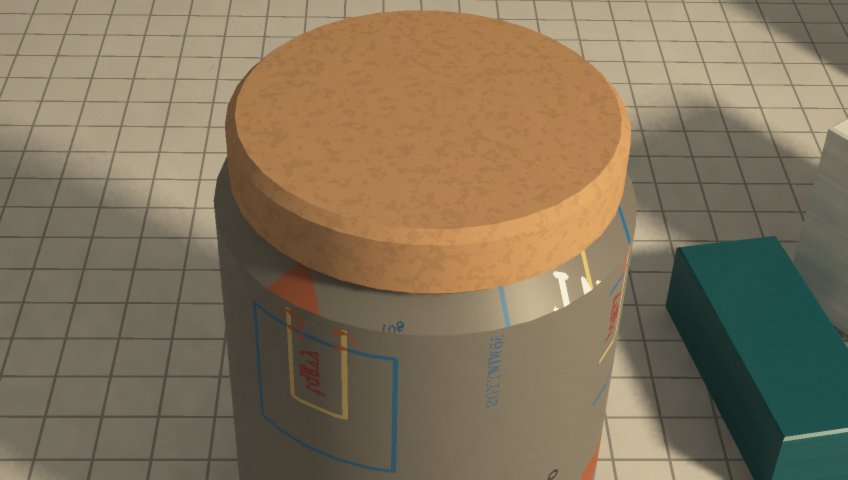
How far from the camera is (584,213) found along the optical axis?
9.47 inches

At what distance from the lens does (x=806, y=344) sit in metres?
0.349

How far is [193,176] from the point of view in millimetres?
436

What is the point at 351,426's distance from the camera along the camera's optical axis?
25.7cm

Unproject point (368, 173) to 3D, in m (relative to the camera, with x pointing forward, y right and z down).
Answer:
(0.242, -0.010, -0.012)

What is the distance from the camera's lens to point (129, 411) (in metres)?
0.357

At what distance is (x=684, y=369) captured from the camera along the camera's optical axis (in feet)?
1.228

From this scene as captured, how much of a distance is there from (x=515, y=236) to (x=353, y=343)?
0.118 ft

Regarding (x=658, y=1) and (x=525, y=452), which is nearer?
(x=525, y=452)

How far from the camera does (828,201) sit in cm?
37.2

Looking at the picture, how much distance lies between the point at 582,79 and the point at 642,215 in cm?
16.5

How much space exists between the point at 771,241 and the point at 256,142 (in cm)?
18.6

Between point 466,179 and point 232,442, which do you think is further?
point 232,442

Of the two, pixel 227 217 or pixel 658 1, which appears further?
pixel 658 1

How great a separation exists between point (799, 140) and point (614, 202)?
0.757 feet

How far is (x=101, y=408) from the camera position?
0.357 metres

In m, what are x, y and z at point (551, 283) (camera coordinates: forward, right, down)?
(0.246, 0.023, 0.008)
